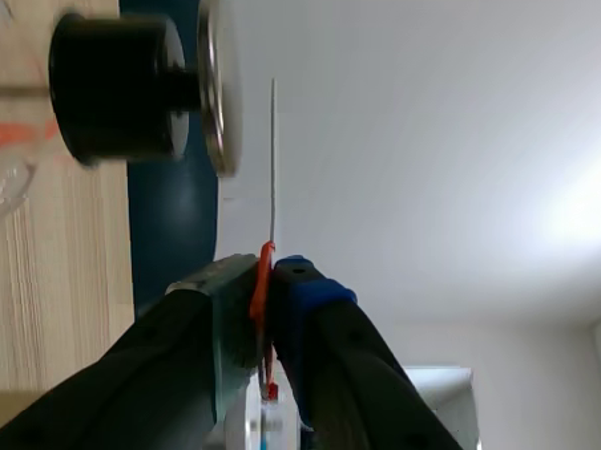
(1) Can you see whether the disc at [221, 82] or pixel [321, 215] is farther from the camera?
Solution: Out of the disc at [221, 82] and pixel [321, 215], the one further from the camera is pixel [321, 215].
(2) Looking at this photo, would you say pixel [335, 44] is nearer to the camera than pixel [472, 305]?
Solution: Yes
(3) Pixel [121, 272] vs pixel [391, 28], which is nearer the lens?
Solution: Looking at pixel [121, 272] and pixel [391, 28], what sits nearer the lens is pixel [121, 272].
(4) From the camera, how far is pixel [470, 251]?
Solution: Along the camera's viewing axis, pixel [470, 251] is 195 centimeters out.
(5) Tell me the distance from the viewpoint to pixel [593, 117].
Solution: Relative to the camera, pixel [593, 117] sits at a depth of 134 centimeters.
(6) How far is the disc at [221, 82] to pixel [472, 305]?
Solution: A straight line from the disc at [221, 82] to pixel [472, 305] would be 245 centimeters long.
